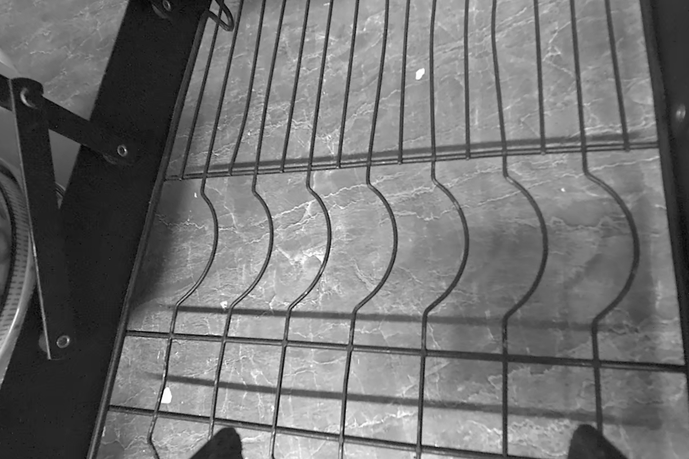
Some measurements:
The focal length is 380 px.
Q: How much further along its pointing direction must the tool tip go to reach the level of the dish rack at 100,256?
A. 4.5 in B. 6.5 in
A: A
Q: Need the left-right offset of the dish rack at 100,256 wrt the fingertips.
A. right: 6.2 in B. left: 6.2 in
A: B
